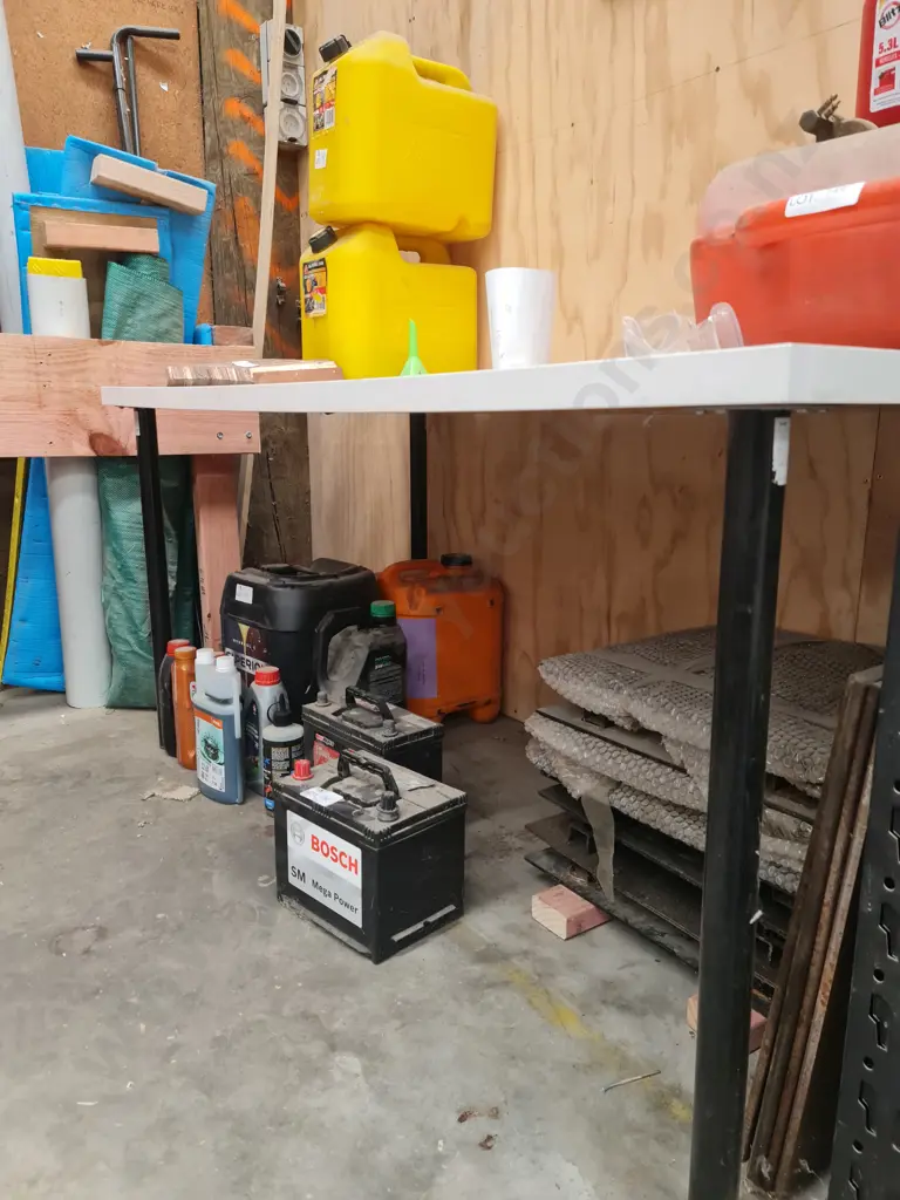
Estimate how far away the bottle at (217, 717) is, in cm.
163.3
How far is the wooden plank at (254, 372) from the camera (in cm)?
143.1
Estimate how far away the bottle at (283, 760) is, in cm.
155.8
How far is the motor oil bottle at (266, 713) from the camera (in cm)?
167.1
